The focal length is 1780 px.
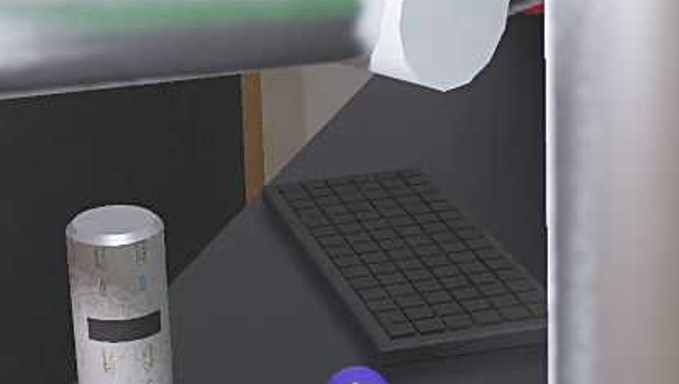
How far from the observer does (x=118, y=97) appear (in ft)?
6.420

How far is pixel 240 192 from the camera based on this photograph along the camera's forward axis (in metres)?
2.362

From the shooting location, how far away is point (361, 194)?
133.2 cm

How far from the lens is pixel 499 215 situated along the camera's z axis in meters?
1.324

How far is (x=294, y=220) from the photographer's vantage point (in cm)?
128.5

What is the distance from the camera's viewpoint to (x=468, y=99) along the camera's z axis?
158.7cm

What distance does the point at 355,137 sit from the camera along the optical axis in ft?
4.916

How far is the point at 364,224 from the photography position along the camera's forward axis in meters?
1.268

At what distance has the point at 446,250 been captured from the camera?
122.0 cm
